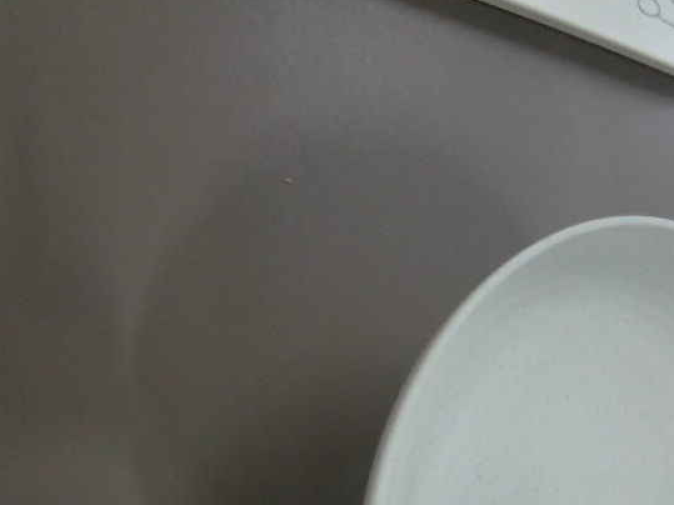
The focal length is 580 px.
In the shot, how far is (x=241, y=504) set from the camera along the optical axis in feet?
0.675

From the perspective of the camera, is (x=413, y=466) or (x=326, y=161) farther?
(x=326, y=161)

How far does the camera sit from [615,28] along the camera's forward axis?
1.070ft

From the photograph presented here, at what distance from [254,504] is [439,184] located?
0.153 metres

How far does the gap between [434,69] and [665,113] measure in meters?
0.167

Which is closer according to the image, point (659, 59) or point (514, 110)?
point (514, 110)

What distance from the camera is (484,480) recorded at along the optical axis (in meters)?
0.185

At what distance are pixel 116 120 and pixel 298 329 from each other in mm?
99

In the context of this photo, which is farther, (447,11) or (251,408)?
(447,11)

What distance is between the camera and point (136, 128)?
0.200m

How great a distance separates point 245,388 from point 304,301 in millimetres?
40

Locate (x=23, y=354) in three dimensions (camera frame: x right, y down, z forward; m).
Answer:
(-0.098, 0.032, 0.177)

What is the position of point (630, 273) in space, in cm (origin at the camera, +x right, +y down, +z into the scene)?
(10.0, 0.7, 20.0)

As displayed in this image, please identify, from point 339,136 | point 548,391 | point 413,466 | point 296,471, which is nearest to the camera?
point 413,466

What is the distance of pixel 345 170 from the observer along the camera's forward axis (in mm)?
239

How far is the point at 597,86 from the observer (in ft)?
1.043

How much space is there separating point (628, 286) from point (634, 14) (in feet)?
0.685

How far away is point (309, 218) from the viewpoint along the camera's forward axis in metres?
0.229

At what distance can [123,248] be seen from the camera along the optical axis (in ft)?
0.637

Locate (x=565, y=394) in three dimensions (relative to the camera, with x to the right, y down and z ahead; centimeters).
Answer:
(7.8, 4.8, 19.9)

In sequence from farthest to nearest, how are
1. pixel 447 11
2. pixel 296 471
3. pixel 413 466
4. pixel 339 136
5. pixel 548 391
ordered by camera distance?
pixel 447 11
pixel 339 136
pixel 296 471
pixel 548 391
pixel 413 466

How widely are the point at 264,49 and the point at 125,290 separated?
106mm

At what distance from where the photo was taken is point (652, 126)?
13.31 inches
